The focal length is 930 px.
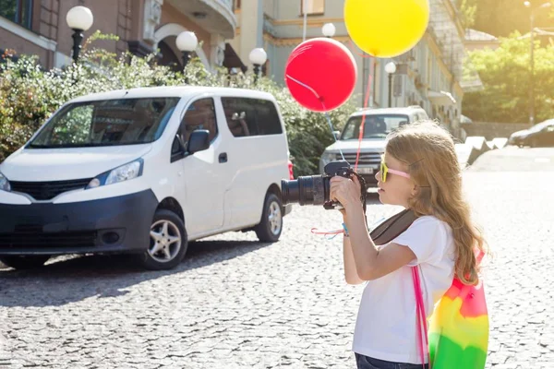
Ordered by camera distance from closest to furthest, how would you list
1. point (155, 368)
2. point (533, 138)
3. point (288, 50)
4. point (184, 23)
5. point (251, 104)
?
point (155, 368), point (251, 104), point (184, 23), point (288, 50), point (533, 138)

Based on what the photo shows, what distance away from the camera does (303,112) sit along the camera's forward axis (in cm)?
2261

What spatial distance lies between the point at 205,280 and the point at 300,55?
414 centimetres

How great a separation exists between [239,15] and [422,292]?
35.6m

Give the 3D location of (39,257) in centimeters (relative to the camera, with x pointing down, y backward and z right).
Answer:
(74, -940, -240)

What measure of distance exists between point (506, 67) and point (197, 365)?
245ft

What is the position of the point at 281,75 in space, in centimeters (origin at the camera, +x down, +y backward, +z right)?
(-472, -4012, 18)

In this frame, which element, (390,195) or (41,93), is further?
(41,93)

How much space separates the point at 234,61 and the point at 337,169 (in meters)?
30.3

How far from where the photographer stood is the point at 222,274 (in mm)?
8742

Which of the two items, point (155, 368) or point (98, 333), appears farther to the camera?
point (98, 333)

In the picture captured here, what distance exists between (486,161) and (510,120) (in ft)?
150

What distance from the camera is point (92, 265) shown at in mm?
9594

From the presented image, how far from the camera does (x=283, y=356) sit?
538 cm

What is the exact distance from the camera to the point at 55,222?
830 centimetres

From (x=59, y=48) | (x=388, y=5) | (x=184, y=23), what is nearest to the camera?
(x=388, y=5)

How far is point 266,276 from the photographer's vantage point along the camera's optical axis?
8.58m

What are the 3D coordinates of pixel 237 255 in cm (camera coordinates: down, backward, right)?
(78, -1025, -43)

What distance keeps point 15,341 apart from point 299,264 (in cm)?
401

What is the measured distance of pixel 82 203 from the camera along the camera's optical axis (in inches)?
327

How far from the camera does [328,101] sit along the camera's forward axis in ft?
15.0

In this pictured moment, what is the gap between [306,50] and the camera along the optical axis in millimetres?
4535
